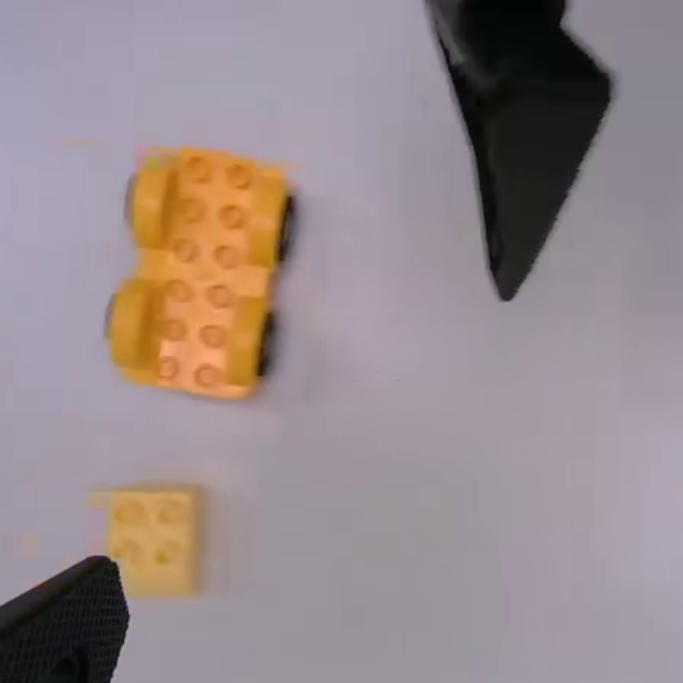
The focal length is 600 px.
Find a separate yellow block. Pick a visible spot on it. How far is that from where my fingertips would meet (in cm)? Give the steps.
Where the fingertips would meet: pixel (407, 588), depth ~ 9.5 cm
Separate yellow block: pixel (153, 530), depth ~ 23.1 cm
Ahead = object depth - fingertip depth = 23.1 - 9.5 = 13.6 cm
Right of the fingertips ~ -9.8 cm
Down from the fingertips ~ 2.8 cm
Straight-line distance = sqrt(ahead**2 + right**2 + down**2) = sqrt(13.6**2 + (-9.8)**2 + 2.8**2) = 17.0 cm
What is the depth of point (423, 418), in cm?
26.1
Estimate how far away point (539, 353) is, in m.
0.267
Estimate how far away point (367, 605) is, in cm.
26.1
